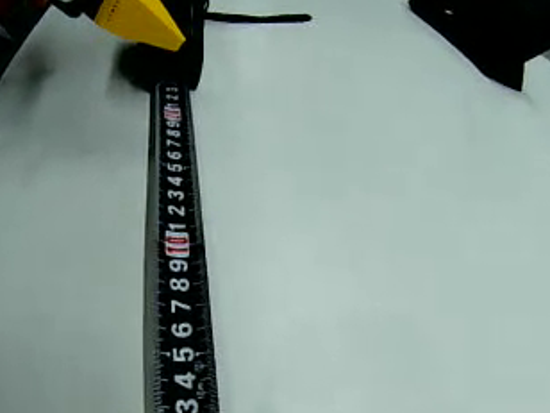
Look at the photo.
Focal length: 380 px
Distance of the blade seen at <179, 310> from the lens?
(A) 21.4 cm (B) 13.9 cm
B
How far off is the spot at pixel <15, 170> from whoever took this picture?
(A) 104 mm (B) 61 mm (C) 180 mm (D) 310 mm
C
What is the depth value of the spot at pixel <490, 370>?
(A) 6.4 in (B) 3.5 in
A
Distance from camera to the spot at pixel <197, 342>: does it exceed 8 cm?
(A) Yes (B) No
A
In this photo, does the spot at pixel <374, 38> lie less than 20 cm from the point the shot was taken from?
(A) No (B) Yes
A
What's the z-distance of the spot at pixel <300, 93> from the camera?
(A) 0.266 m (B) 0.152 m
A
